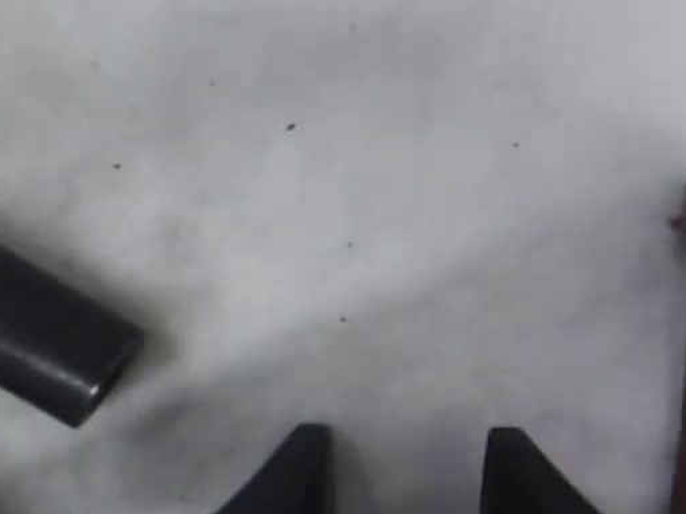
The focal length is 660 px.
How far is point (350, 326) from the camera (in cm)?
12.2
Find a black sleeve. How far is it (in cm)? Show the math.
Location: (49, 351)
Endpoints: (1, 386), (61, 283)
Apparent span = √((61 − 1)² + (386 − 283)²) = 119 px
Physical span ≈ 1.8 cm
Depth = focal length × physical span / apparent span = 660 × 1.8 / 119 = 10.0 cm
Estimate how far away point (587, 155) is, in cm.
12.7
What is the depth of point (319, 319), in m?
0.121
